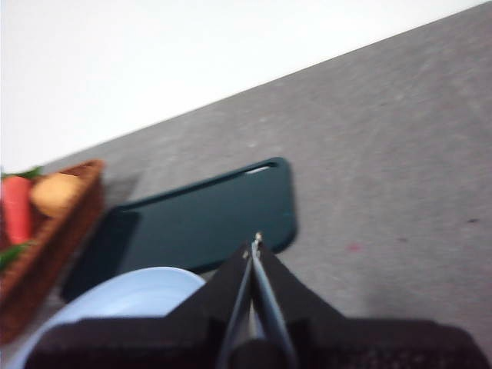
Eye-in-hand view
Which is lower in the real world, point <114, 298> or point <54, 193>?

Point <114, 298>.

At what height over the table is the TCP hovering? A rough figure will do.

0.12 m.

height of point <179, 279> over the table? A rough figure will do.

0.02 m.

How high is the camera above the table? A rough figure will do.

0.21 m.

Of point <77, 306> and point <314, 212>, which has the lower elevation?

Point <314, 212>.

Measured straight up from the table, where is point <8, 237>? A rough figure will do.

0.03 m.

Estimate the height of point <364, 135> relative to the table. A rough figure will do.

0.00 m.

